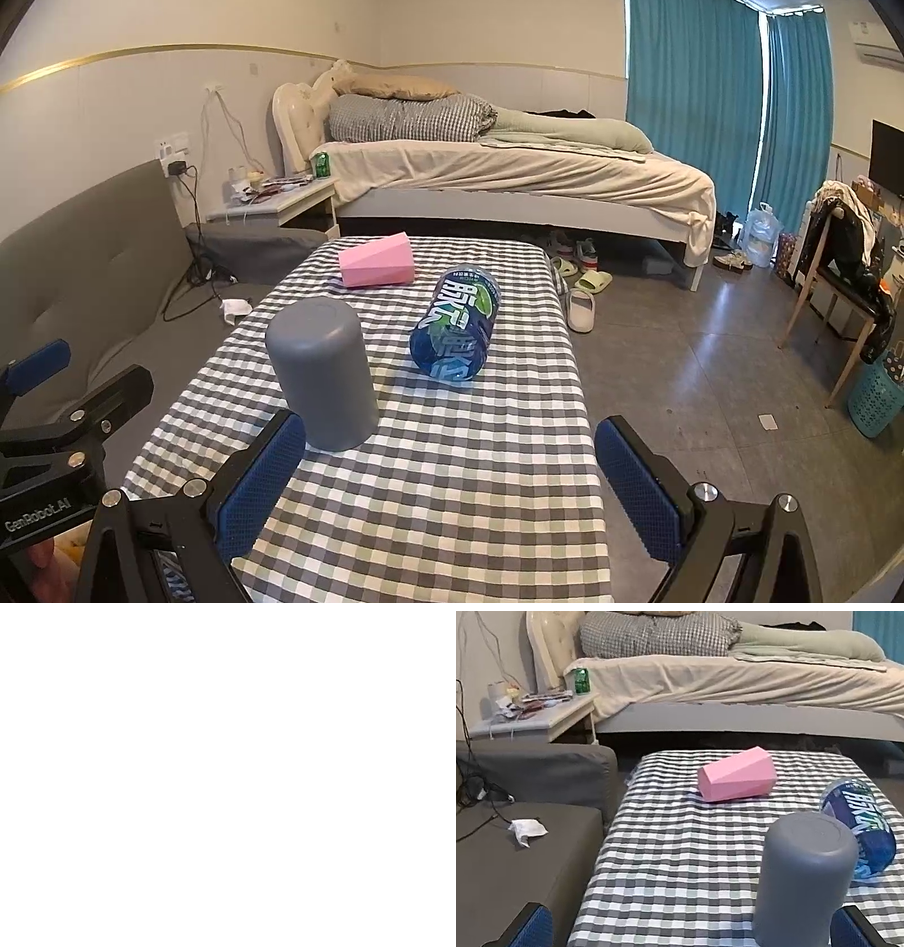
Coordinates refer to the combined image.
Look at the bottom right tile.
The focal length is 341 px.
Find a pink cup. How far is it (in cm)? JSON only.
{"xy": [738, 782], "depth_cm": 44.3}
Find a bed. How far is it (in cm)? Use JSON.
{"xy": [759, 692], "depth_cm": 145.2}
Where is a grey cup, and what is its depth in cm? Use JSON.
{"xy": [800, 885], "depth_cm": 21.1}
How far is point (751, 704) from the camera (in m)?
1.474
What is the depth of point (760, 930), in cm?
25.2
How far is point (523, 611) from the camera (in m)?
1.308
